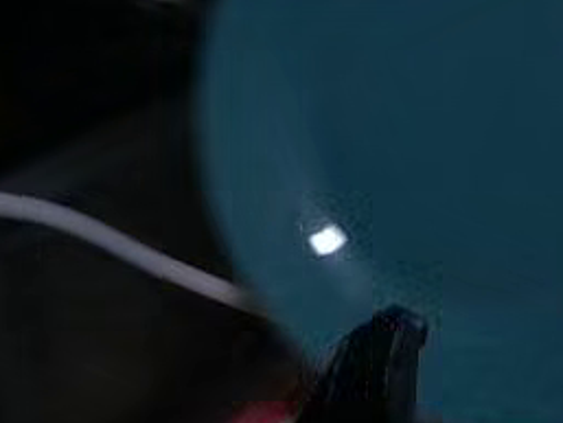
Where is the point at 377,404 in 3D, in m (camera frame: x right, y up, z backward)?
(0.010, -0.019, -0.089)

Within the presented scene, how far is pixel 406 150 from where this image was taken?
0.931 feet

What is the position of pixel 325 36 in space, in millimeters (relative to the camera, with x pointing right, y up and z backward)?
(16, 61, -308)

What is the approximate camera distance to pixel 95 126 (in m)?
0.478

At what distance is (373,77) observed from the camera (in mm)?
297

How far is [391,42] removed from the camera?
0.295 meters

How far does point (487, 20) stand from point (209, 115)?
9.6cm

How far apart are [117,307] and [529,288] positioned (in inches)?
9.84

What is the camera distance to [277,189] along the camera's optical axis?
0.289m

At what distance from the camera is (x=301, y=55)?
1.025 ft

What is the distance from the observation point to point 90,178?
0.462 meters

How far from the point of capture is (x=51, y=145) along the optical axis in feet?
1.523

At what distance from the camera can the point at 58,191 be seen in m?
0.451

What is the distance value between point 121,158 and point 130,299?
7.1cm

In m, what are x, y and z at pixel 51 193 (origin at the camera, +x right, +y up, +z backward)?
(-0.107, 0.010, -0.449)
